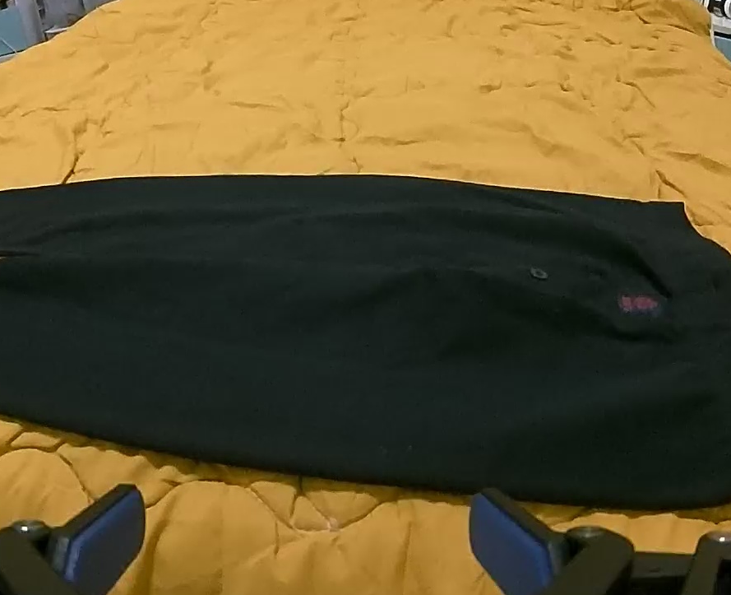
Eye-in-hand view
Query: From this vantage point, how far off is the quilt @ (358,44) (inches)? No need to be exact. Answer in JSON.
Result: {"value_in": 40}
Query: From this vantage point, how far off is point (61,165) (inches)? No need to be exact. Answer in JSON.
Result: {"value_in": 27}
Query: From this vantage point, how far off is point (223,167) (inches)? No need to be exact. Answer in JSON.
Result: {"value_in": 25}
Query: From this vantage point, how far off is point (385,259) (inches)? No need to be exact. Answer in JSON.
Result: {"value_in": 18}
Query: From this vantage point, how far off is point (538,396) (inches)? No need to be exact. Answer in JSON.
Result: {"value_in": 13}
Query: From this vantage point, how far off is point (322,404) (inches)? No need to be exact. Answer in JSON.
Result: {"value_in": 13}
